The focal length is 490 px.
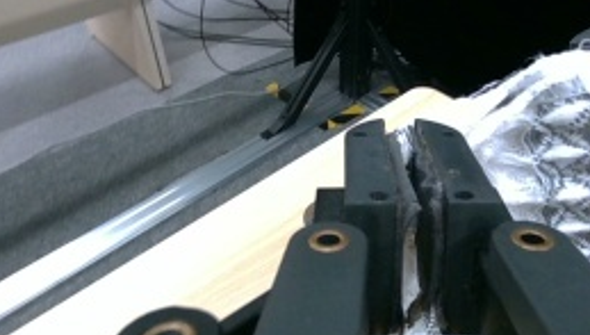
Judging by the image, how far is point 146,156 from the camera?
1.498 metres

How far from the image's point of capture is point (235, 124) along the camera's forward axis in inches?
62.14

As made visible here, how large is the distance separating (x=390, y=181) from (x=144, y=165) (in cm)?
145.7

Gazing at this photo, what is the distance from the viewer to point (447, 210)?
7.4 cm

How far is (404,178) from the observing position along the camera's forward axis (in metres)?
0.088

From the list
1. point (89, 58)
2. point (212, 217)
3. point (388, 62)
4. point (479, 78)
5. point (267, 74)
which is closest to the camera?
point (212, 217)

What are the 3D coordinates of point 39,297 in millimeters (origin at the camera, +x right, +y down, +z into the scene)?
(-564, 287, 1209)

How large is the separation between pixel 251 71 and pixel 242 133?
33.7cm

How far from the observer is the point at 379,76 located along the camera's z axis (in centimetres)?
163.4

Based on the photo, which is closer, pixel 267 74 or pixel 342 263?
pixel 342 263

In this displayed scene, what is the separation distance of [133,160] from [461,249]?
149.1 cm

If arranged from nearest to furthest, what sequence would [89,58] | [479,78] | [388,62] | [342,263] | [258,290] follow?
1. [342,263]
2. [258,290]
3. [479,78]
4. [388,62]
5. [89,58]

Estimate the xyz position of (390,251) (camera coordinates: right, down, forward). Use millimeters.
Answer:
(15, 13, 78)

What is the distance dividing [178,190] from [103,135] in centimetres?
36.9

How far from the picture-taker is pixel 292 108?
149.8cm

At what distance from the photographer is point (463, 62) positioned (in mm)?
1318

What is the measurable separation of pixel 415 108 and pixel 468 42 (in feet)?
2.563

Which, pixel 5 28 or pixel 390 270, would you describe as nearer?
pixel 390 270

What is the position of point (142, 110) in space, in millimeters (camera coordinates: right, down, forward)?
(-485, -187, 1653)

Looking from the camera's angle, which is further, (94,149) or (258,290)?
(94,149)

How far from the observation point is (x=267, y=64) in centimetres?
180.6

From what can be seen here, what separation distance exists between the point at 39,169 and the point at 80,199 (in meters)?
0.189

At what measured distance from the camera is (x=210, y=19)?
6.801ft
